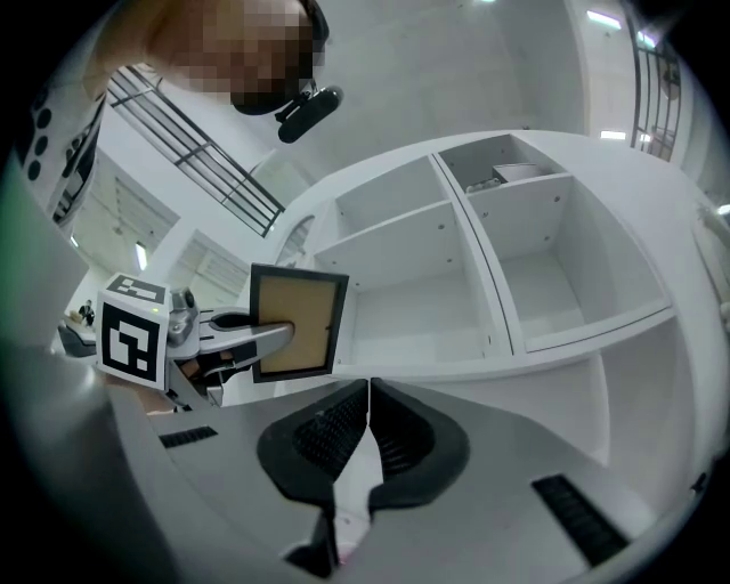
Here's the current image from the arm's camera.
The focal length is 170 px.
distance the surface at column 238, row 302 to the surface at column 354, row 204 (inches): 66.2
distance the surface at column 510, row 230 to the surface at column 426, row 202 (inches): 14.8
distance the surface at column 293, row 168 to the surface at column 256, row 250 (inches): 104.5
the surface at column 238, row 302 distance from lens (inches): 63.3
